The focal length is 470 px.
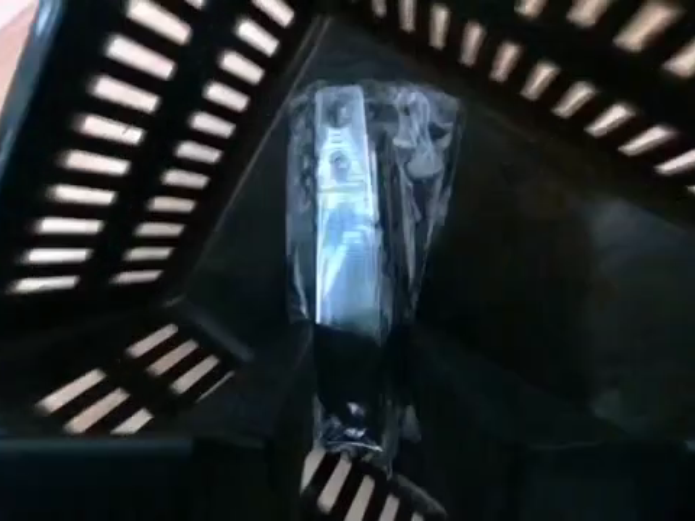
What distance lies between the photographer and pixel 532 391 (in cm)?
7.1

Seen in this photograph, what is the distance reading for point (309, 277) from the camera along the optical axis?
107mm

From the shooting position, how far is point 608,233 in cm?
11.4

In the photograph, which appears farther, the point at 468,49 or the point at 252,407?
the point at 468,49

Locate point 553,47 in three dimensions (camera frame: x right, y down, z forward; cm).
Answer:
(3.9, -4.1, 9.2)

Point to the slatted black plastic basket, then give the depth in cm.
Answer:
(71, 217), 8.8 cm

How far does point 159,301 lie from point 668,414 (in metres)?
0.12

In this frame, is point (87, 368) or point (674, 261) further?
point (674, 261)

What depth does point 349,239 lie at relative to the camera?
101 mm

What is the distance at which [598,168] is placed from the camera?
11.4 cm

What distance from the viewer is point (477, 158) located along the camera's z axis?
118 mm

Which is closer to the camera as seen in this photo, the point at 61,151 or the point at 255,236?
the point at 61,151

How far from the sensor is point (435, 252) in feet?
0.38

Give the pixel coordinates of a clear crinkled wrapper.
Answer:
(352, 248)

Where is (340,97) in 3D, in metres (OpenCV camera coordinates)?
(-0.002, -0.036, 0.104)

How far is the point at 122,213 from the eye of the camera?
0.10m

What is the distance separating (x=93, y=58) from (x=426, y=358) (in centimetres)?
8.2

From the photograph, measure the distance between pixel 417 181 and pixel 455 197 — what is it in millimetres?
15

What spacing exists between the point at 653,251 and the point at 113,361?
0.412ft
